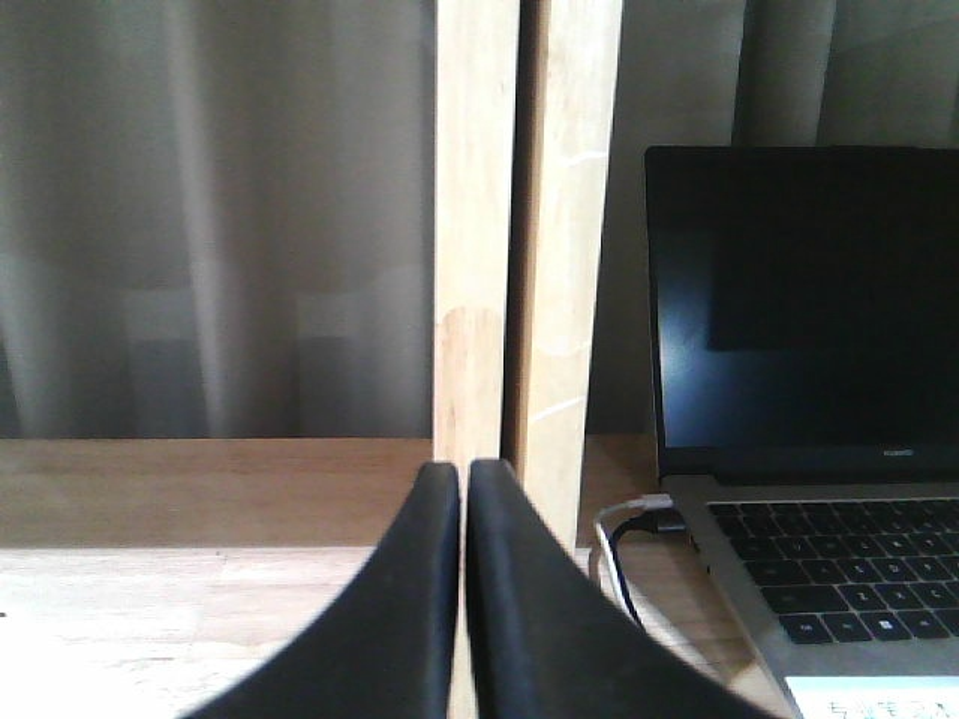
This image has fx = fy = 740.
In this image, is the light wooden post @ (477, 225) less than 0.25 m from the tips of the fingers? Answer yes or no.
Yes.
What lateral offset separates the laptop @ (809, 375) from the gripper's fingertips in m? Digits only. Use signs: + is right.
+0.223
With 0.19 m more along my pointing direction, would I still be short of the laptop @ (809, 375)? Answer yes or no.
Yes.
